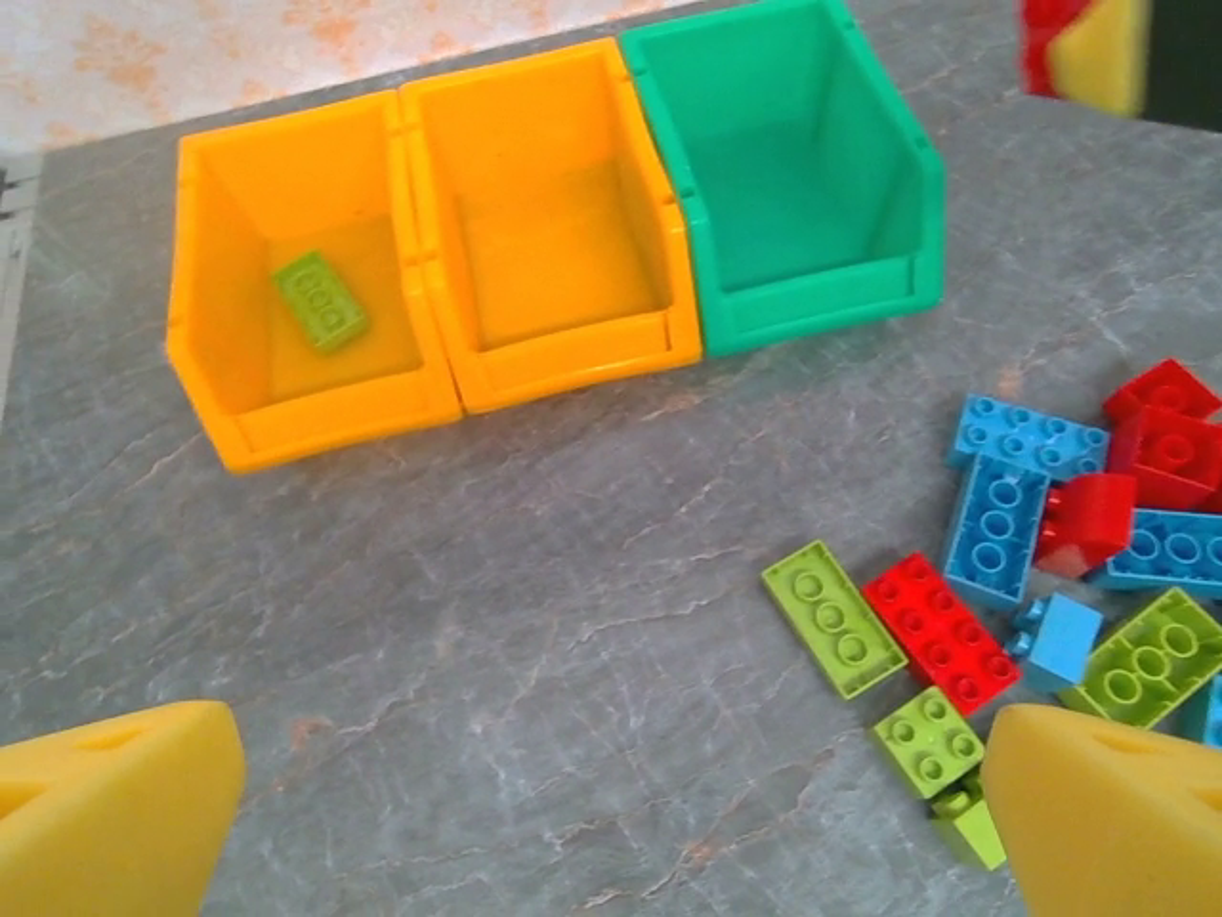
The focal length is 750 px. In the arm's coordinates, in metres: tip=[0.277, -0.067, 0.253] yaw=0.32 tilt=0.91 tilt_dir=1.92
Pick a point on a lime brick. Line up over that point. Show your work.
Lime brick: at (321, 298)
Spot straight below the gripper: (650, 800)
Gap right in the picture ≈ -0.176 m
Gap up in the picture ≈ 0.260 m
Picture right, in the arm's axes = (cos(yaw), sin(yaw)) = (cos(0.32), sin(0.32)) = (0.949, 0.315)
Picture up, in the arm's axes = (-sin(yaw), cos(yaw)) = (-0.315, 0.949)
Move = gap right × picture right + gap up × picture up = -0.176 × (0.949, 0.315) + 0.260 × (-0.315, 0.949) = (-0.249, 0.191) m
Goal = tip + move = (0.277, -0.067) + (-0.249, 0.191) = (0.028, 0.124) m
Length of the move = √((-0.249)² + 0.191²) = 0.314 m
Lined up already (within 0.02 m)? 0.314 ≥ 0.02, so no
